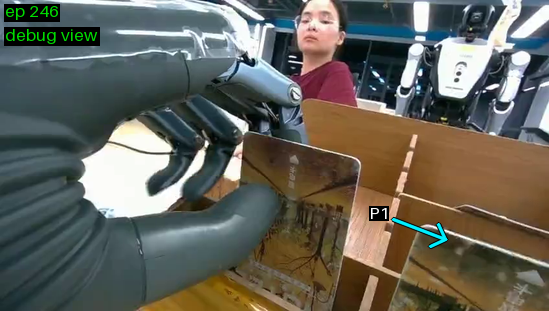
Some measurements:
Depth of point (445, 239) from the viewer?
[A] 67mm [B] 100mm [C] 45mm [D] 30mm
[A] 67mm
